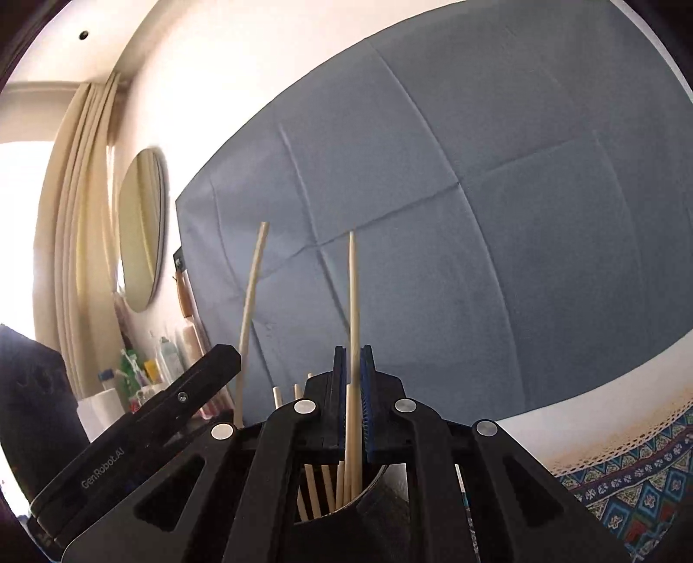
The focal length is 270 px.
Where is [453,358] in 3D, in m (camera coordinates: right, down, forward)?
(0.134, 0.088, 0.307)

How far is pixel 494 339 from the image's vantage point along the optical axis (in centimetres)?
27.9

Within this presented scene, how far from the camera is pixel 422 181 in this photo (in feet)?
0.973

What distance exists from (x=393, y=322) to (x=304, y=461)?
0.279 meters

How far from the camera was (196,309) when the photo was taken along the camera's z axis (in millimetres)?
567

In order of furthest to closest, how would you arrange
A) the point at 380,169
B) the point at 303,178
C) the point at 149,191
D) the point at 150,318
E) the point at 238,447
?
the point at 150,318, the point at 149,191, the point at 303,178, the point at 380,169, the point at 238,447

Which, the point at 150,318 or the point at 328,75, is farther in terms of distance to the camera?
the point at 150,318

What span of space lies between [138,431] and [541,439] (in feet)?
1.200

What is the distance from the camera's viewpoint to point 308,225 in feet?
1.245

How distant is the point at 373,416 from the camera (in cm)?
7.8

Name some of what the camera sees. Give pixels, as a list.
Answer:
- patterned tablecloth (628,477)

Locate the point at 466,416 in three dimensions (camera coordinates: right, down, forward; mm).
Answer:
(164, 174, 306)

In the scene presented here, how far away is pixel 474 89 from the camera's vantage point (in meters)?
0.242

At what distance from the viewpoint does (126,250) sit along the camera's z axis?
0.789m

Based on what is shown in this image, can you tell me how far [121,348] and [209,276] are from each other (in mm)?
749

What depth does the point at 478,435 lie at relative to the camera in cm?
6.3

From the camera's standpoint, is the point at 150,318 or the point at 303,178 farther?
the point at 150,318

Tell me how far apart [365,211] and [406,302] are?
5.07 inches
